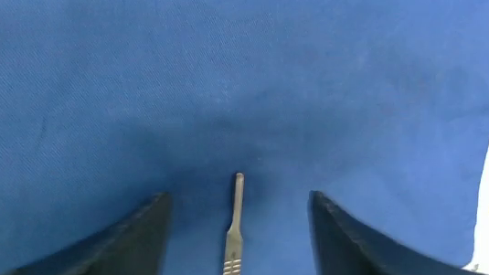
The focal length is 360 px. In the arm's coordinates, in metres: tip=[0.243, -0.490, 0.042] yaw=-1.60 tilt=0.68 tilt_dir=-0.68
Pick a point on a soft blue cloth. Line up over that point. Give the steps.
Soft blue cloth: at (147, 55)
Where the gripper would land: (222, 180)
Error right in the picture ≈ -0.030 m
Error up in the picture ≈ 0.058 m
Picture right, in the arm's axes = (cos(yaw), sin(yaw)) = (cos(-1.60), sin(-1.60)) = (-0.029, -1.000)
Picture up, in the arm's axes = (-sin(yaw), cos(yaw)) = (1.000, -0.029)
Move = error right × picture right + error up × picture up = -0.030 × (-0.029, -1.000) + 0.058 × (1.000, -0.029) = (0.059, 0.028) m
Target = tip + move = (0.243, -0.490) + (0.059, 0.028) = (0.302, -0.462) m
Length of the move = √(0.059² + 0.028²) = 0.065 m
Lined up already (within 0.02 m)? 0.065 ≥ 0.02, so no
